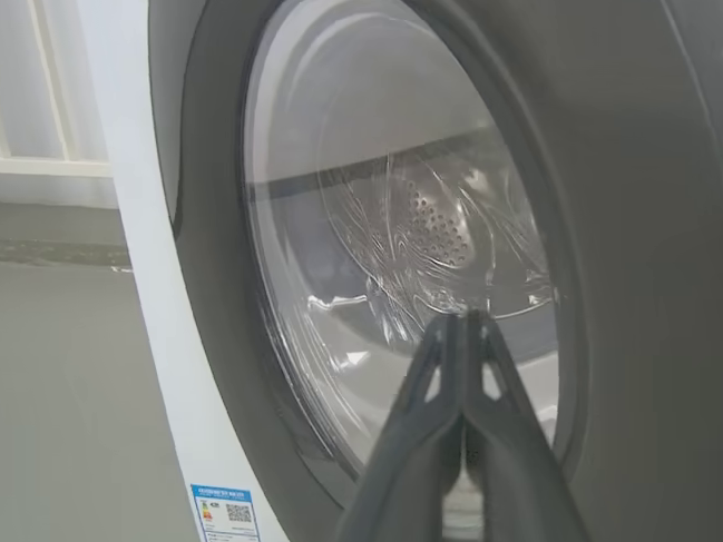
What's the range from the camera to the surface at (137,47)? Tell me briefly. Somewhere near 43 cm.
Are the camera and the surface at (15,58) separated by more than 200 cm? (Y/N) N.
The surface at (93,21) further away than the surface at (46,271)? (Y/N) N.
